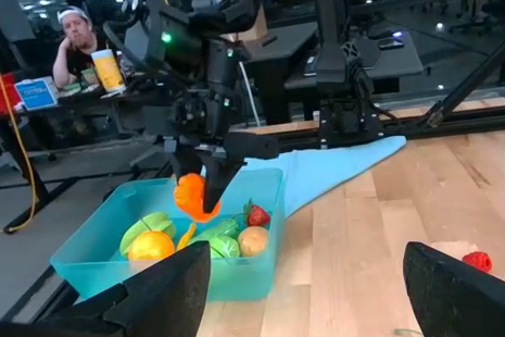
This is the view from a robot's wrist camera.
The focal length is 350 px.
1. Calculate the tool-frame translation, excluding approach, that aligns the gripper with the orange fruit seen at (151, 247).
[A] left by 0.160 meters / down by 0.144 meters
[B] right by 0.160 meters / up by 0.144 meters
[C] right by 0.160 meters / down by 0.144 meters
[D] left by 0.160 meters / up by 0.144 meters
A
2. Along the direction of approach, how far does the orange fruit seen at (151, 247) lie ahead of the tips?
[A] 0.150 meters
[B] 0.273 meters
B
